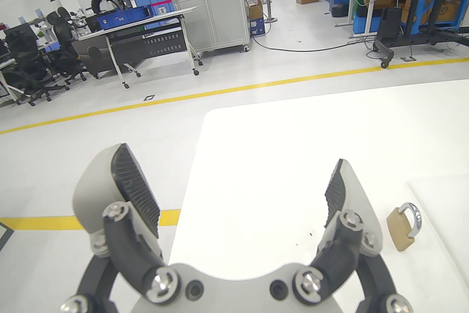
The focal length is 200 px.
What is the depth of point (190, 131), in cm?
174.7
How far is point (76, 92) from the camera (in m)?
3.020
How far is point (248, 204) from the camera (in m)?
0.326
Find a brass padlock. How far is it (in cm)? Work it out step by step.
Location: (402, 234)
Opposite edges: (398, 208), (413, 242)
Size in pixels = sqrt((413 - 398)**2 + (242 - 208)**2) = 37 px
Actual size ~ 4.2 cm
Distance from the camera = focal length * actual size / size in pixels = 200 * 4.2 / 37 = 22.7 cm
